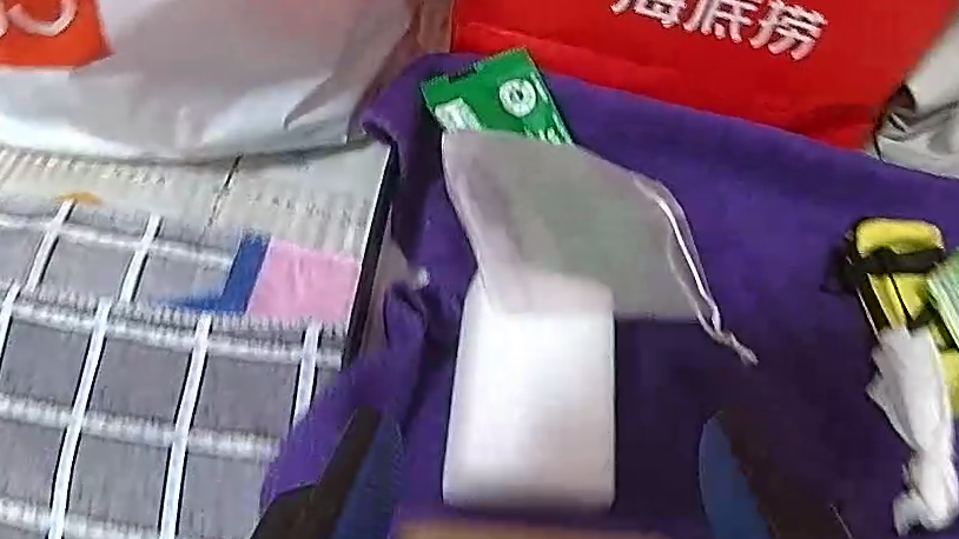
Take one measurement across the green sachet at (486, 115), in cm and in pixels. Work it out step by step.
True span ~ 4.9 cm
Edge pixels: (448, 130), (549, 92)
Span in the image = sqrt((549 - 448)**2 + (130 - 92)**2) = 108 px
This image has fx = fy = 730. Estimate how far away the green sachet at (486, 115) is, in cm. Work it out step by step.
Depth = focal length * true span / span in the image = 730 * 4.9 / 108 = 33.1 cm
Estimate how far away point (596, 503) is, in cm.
21.4
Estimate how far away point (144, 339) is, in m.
0.24
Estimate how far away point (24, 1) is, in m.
0.18
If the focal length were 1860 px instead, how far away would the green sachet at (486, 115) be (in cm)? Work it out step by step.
Depth = focal length * true span / span in the image = 1860 * 4.9 / 108 = 84.4 cm
